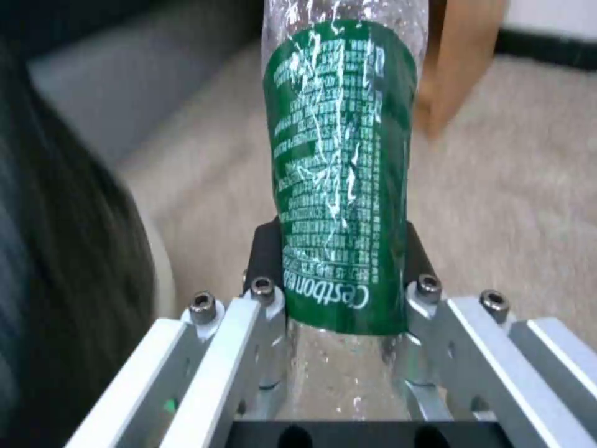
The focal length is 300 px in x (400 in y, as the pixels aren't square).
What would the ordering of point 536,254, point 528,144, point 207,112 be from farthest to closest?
point 207,112, point 528,144, point 536,254

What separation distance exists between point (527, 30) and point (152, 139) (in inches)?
32.70

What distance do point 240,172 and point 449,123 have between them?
41.7cm

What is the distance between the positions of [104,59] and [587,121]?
0.878 m

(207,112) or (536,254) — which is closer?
(536,254)

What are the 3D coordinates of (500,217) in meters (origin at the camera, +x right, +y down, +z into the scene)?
(0.299, -0.008, 0.446)

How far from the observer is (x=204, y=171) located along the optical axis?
0.612m

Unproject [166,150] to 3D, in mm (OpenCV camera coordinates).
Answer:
(-297, -125, 677)

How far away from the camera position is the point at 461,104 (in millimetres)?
613

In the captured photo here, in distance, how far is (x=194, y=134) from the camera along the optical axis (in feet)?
2.297

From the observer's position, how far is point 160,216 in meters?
0.549

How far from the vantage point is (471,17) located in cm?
51.7

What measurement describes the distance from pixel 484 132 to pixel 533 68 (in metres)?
0.230

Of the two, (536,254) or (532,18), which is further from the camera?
(532,18)

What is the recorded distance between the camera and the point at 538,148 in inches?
20.52

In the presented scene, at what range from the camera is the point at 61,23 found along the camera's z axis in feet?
1.574

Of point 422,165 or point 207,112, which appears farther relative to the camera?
point 207,112

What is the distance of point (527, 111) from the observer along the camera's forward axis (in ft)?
1.921

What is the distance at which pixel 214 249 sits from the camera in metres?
0.485

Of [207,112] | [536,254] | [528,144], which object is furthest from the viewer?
[207,112]

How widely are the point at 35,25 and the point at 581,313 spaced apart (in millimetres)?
796

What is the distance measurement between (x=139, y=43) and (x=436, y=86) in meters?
0.563

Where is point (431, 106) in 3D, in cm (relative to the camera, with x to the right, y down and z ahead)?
(23.1, -15.4, 52.3)
